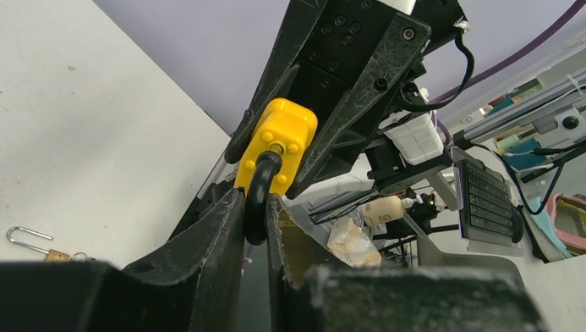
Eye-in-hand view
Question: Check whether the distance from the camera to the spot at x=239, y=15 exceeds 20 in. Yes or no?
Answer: Yes

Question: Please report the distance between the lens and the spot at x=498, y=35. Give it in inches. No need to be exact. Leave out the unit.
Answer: 27

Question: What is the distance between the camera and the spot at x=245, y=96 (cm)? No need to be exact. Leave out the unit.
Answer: 85

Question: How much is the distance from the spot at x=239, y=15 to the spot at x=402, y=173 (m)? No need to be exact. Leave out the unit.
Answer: 0.46

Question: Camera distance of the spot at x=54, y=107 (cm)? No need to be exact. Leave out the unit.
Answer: 56

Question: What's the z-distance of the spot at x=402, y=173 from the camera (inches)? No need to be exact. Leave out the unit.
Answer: 22

